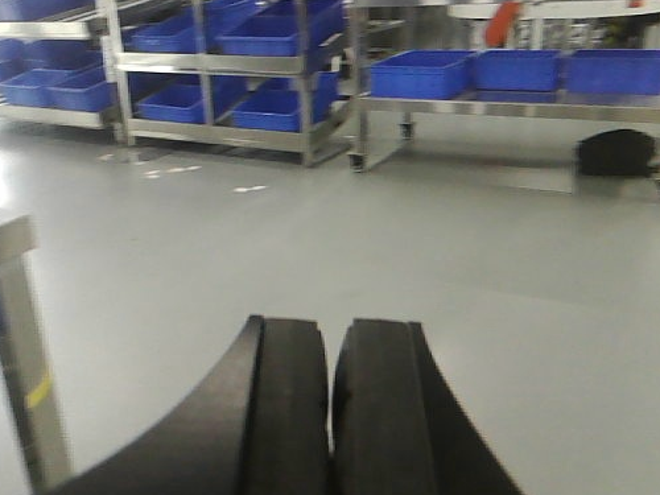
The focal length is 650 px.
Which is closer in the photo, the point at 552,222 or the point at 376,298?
the point at 376,298

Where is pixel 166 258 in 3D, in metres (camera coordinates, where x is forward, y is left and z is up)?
(2.427, 0.610, -0.039)

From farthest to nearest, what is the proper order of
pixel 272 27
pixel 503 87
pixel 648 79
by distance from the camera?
1. pixel 272 27
2. pixel 503 87
3. pixel 648 79

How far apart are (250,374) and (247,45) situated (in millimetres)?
3457

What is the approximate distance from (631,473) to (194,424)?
4.753 ft

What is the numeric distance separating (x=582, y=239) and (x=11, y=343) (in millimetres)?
2060

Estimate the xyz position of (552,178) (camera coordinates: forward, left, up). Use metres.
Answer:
(3.039, -1.021, 0.318)

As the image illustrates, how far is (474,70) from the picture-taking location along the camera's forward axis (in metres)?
3.297

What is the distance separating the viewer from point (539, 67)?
10.313 feet

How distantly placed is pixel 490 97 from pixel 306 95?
90.3cm

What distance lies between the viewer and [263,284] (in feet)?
7.173

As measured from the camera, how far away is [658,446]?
139.7cm

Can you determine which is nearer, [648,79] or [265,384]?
[265,384]

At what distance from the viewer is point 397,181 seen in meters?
3.119

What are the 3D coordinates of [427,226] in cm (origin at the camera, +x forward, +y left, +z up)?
(258.1, -38.0, 8.4)

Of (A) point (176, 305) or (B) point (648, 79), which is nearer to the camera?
(A) point (176, 305)

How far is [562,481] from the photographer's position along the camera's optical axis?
131.7 cm

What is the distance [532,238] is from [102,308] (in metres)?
1.522

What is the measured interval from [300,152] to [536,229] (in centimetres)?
160.2

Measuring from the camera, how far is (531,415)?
59.22 inches

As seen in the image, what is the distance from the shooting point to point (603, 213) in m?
2.622

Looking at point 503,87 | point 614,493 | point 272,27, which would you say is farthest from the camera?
point 272,27

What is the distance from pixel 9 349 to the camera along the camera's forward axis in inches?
32.07
